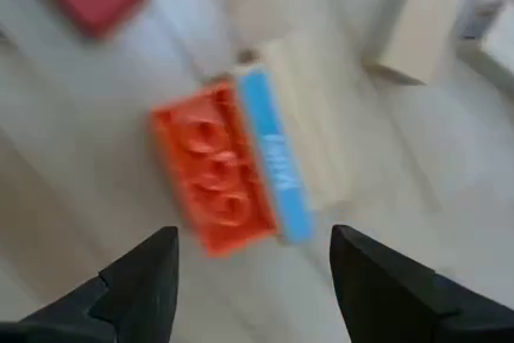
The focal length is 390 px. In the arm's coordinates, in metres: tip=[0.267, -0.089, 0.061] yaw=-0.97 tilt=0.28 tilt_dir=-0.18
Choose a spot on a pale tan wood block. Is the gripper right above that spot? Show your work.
Pale tan wood block: at (311, 123)
Going straight down, the gripper lands at: (219, 206)
Gap right in the picture ≈ 0.046 m
Gap up in the picture ≈ 0.033 m
Picture right, in the arm's axes = (cos(yaw), sin(yaw)) = (cos(-0.97), sin(-0.97)) = (0.565, -0.825)
Picture up, in the arm's axes = (-sin(yaw), cos(yaw)) = (0.825, 0.565)
Move = gap right × picture right + gap up × picture up = 0.046 × (0.565, -0.825) + 0.033 × (0.825, 0.565) = (0.053, -0.019) m
Target = tip + move = (0.267, -0.089) + (0.053, -0.019) = (0.320, -0.108) m
Length of the move = √(0.053² + (-0.019)²) = 0.056 m
Lined up (within 0.02 m)? 0.056 ≥ 0.02, so no
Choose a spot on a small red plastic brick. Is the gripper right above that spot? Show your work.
Small red plastic brick: at (214, 185)
Going straight down, the gripper lands at: (219, 206)
Gap right in the picture ≈ -0.002 m
Gap up in the picture ≈ 0.009 m
Picture right, in the arm's axes = (cos(yaw), sin(yaw)) = (cos(-0.97), sin(-0.97)) = (0.565, -0.825)
Picture up, in the arm's axes = (-sin(yaw), cos(yaw)) = (0.825, 0.565)
Move = gap right × picture right + gap up × picture up = -0.002 × (0.565, -0.825) + 0.009 × (0.825, 0.565) = (0.006, 0.007) m
Target = tip + move = (0.267, -0.089) + (0.006, 0.007) = (0.273, -0.082) m
Length of the move = √(0.006² + 0.007²) = 0.009 m
Lined up (within 0.02 m)? 0.009 < 0.02, so yes
